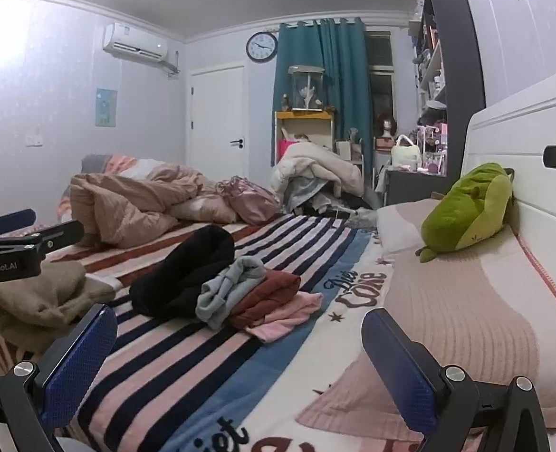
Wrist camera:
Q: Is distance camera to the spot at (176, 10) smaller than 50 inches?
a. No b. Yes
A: a
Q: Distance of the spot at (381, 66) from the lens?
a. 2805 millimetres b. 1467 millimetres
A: a
